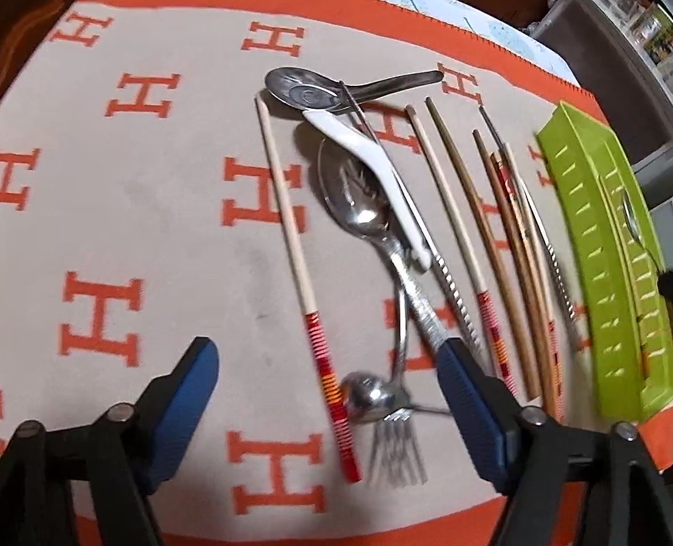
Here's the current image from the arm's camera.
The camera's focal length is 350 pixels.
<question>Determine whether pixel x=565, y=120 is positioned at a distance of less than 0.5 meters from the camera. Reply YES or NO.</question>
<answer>YES</answer>
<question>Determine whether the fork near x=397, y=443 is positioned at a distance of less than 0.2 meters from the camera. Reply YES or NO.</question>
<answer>YES</answer>
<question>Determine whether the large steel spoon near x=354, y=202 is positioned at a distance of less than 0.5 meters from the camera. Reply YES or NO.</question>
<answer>YES</answer>
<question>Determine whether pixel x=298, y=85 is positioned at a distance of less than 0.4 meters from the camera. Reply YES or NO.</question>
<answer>YES</answer>
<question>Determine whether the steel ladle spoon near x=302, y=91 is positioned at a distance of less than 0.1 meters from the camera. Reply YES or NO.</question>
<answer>NO</answer>
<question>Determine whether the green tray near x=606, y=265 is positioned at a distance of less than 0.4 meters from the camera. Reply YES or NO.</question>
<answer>YES</answer>
